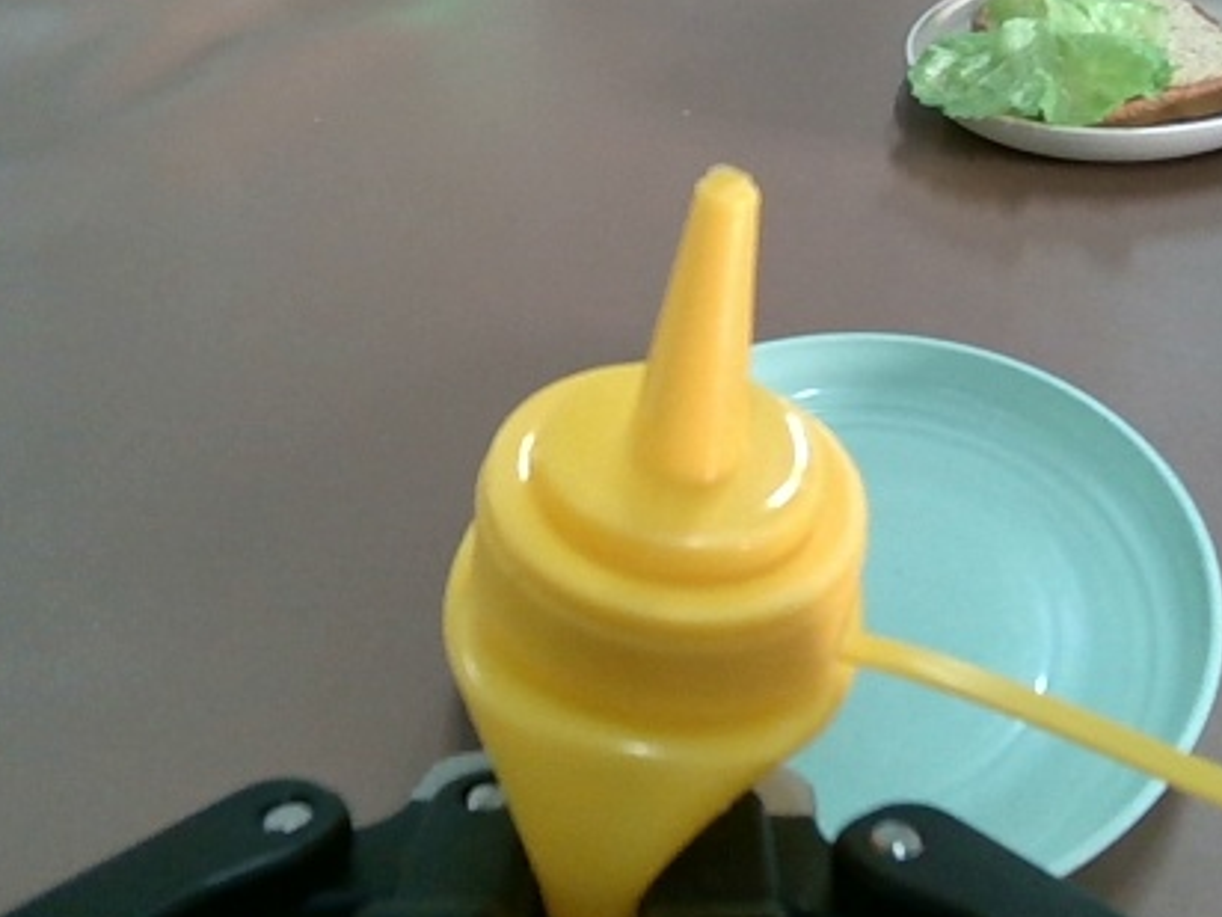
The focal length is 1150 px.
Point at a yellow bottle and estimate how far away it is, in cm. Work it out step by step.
Pixel: (654, 589)
Edge pixels: (451, 664), (865, 518)
Size in the image = sqrt((865 - 451)**2 + (664 - 518)**2) = 439 px
Actual size ~ 4.1 cm
Distance = focal length * actual size / size in the image = 1150 * 4.1 / 439 = 10.7 cm
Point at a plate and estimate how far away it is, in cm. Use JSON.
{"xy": [1045, 553], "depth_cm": 32.6}
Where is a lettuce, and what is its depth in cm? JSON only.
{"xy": [1069, 48], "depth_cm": 50.3}
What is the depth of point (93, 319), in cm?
50.7
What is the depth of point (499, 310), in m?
0.472
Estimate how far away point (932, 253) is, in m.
0.468
